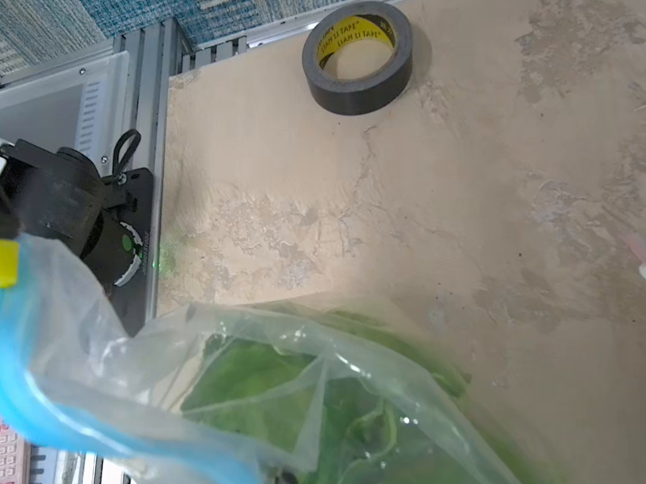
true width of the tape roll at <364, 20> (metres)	0.10
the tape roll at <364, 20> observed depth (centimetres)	43
